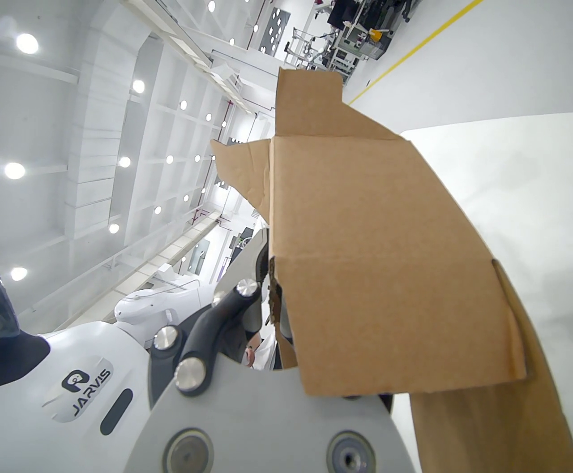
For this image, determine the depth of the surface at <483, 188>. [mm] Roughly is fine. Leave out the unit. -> 295
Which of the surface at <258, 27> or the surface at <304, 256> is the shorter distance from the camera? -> surface at <304, 256>
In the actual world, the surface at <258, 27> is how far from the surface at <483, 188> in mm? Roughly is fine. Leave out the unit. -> 7534
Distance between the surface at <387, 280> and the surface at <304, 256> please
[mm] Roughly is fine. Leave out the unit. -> 29
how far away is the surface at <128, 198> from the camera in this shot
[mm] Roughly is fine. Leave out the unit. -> 4656
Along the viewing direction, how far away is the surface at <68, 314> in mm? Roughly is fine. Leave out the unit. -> 3910
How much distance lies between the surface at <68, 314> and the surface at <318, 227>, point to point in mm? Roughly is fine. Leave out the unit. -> 6058
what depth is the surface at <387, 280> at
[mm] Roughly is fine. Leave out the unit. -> 70
